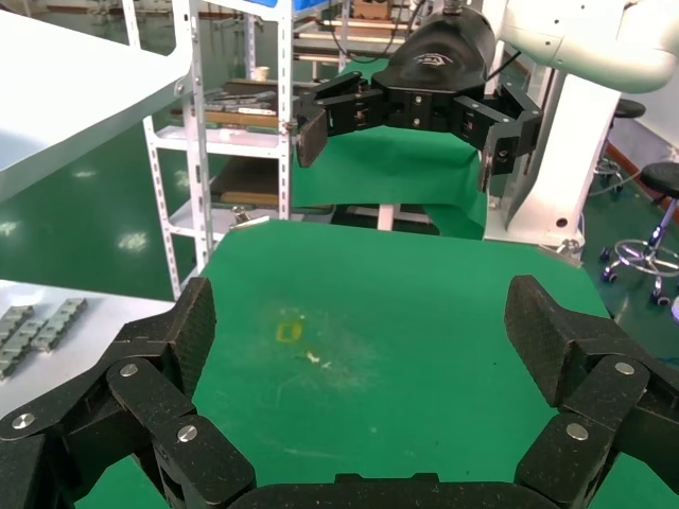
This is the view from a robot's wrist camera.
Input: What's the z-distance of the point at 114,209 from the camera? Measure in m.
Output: Depth: 2.438 meters.
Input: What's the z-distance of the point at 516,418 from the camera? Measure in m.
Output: Depth: 0.528 meters.
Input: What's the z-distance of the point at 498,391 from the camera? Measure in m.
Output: Depth: 0.560 meters.
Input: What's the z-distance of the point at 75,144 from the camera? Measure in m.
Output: Depth: 0.414 meters.
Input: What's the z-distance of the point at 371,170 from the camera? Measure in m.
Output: Depth: 1.647 meters.
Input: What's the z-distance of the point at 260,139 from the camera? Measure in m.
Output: Depth: 1.643 meters.
